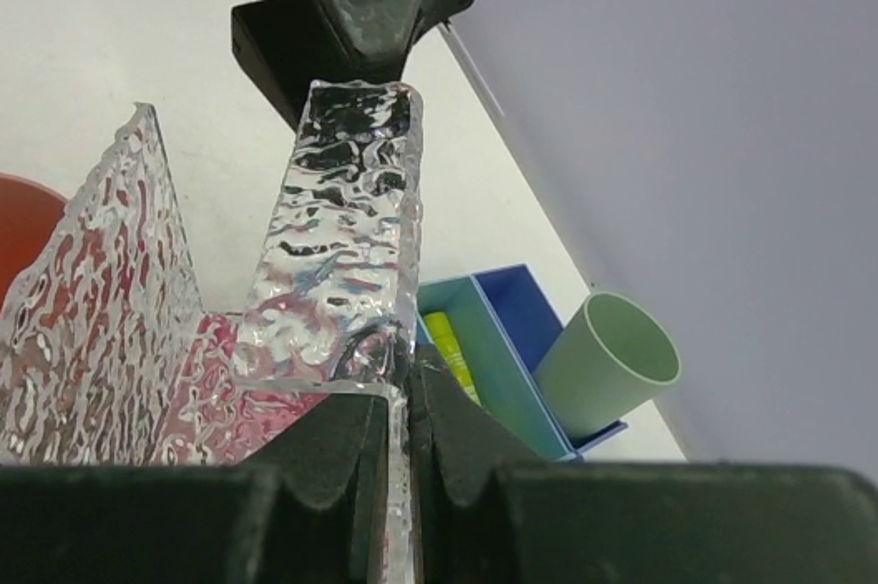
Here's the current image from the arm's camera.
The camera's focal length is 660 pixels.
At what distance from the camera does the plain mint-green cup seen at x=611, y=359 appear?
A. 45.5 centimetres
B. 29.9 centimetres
A.
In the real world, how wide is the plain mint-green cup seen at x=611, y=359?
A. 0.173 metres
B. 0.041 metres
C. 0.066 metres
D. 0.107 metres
D.
